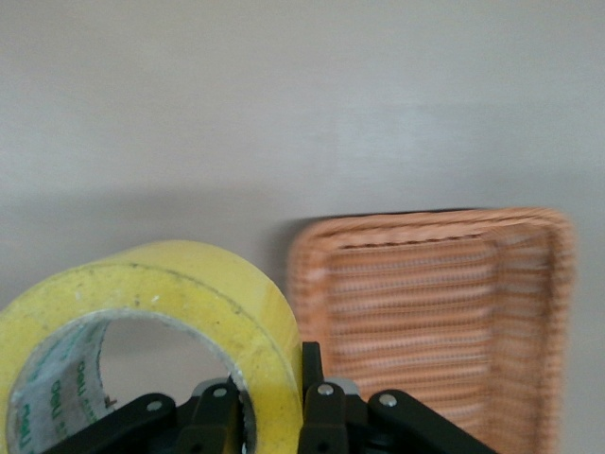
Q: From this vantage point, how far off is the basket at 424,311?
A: Roughly 35.5 centimetres.
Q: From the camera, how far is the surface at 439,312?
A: Roughly 35.7 centimetres.
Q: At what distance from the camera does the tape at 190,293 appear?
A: Roughly 10.6 centimetres.
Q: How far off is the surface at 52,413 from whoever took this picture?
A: Roughly 12.9 centimetres.
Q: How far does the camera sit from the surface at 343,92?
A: Roughly 31.7 centimetres.
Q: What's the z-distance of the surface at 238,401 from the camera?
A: Roughly 11.6 centimetres.
